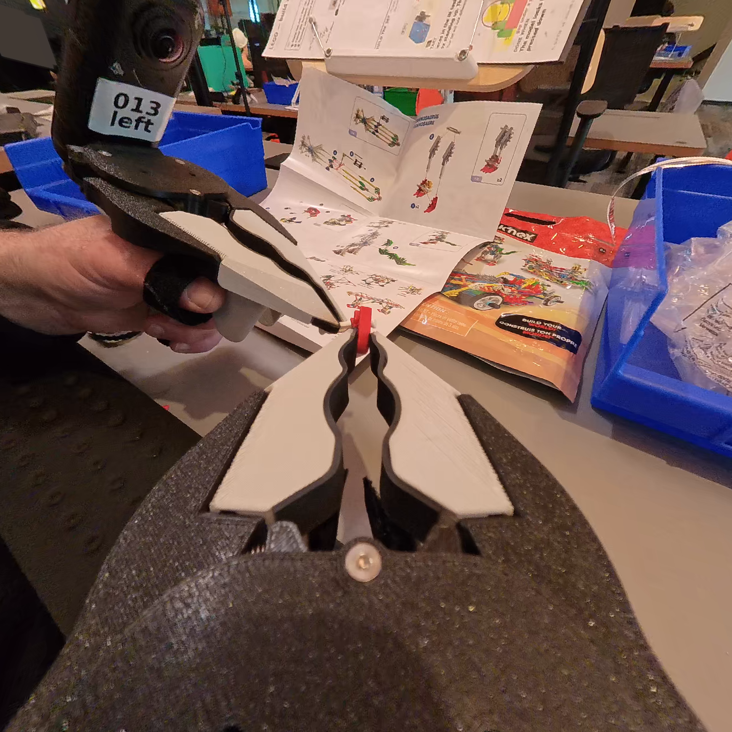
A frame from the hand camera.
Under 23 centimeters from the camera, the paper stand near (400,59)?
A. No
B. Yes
A.
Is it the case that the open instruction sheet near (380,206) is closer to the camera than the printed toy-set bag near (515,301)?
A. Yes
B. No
B.
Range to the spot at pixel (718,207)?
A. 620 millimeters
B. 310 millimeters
B.
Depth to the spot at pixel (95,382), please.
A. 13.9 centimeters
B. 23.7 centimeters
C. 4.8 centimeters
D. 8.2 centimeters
B.
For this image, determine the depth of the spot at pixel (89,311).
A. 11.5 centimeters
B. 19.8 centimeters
B.
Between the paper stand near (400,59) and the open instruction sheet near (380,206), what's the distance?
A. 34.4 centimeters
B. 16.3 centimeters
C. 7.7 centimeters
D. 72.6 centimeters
B.
